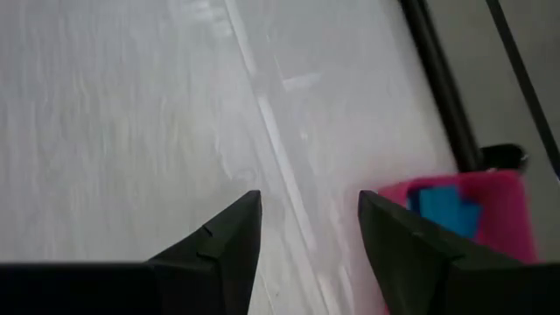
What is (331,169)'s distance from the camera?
321mm

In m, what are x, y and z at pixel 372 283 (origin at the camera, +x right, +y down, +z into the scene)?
(0.103, 0.141, 0.319)

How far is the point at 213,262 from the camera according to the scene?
0.198ft

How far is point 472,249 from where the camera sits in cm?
6.5

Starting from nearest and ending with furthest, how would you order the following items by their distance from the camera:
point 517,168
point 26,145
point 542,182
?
point 26,145
point 517,168
point 542,182

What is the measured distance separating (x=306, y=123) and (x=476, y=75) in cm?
142.8

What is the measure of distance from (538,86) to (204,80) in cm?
178.9

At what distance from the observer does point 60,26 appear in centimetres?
28.0

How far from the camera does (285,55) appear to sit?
1.043 feet

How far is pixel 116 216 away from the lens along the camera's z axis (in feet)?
0.880

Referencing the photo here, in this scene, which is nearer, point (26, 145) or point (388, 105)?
point (26, 145)

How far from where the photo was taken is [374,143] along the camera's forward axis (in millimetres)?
335

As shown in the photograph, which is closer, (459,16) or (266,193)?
(266,193)

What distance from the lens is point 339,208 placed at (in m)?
0.320

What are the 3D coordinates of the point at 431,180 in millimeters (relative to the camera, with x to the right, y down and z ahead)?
(147, 21, 275)

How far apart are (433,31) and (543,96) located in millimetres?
1561

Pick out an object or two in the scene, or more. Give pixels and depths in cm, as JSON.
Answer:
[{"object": "red bin", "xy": [503, 210], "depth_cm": 27.8}]

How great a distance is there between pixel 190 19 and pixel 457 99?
1.059 feet
